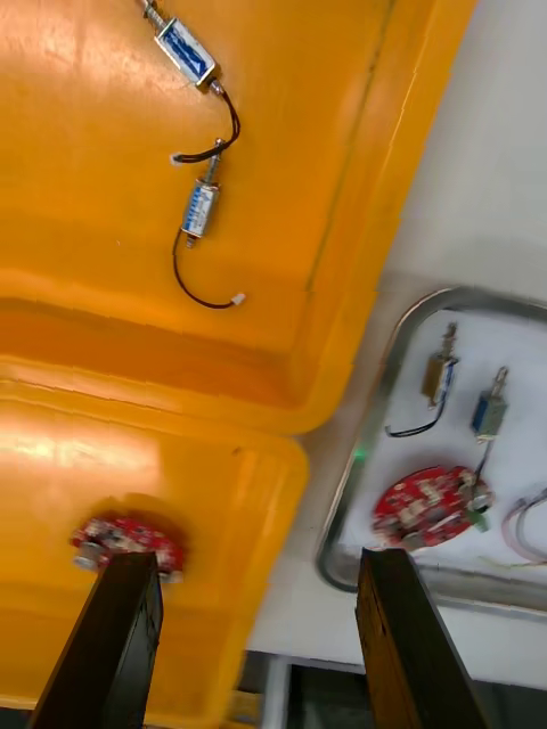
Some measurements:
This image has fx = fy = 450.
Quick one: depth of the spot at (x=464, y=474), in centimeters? 32.4 centimeters
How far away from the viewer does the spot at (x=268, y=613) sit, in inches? 16.2 inches
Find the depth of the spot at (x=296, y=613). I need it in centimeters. 41.2 centimeters
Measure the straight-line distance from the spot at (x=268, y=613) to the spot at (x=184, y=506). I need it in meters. 0.148 meters
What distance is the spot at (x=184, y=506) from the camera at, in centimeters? 35.6 centimeters
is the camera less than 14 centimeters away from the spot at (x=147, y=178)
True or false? false
